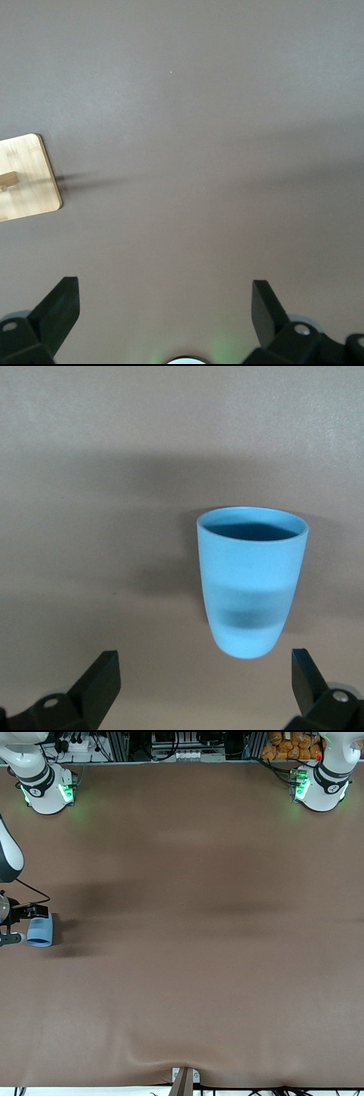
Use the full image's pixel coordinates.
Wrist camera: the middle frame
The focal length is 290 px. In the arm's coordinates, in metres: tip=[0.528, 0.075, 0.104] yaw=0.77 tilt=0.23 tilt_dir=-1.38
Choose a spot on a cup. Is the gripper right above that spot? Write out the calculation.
Cup: pixel (251, 586)
Where the gripper would land: (220, 604)
Error right in the picture ≈ 0.023 m
Error up in the picture ≈ 0.018 m
Picture right, in the arm's axes = (cos(yaw), sin(yaw)) = (cos(0.77), sin(0.77)) = (0.718, 0.696)
Picture up, in the arm's axes = (-sin(yaw), cos(yaw)) = (-0.696, 0.718)
Move = error right · picture right + error up · picture up = 0.023 · (0.718, 0.696) + 0.018 · (-0.696, 0.718) = (0.004, 0.029) m
Target = tip + move = (0.528, 0.075) + (0.004, 0.029) = (0.532, 0.104) m
Length of the move = √(0.004² + 0.029²) = 0.029 m
Lined up (within 0.02 m)? 0.029 ≥ 0.02, so no
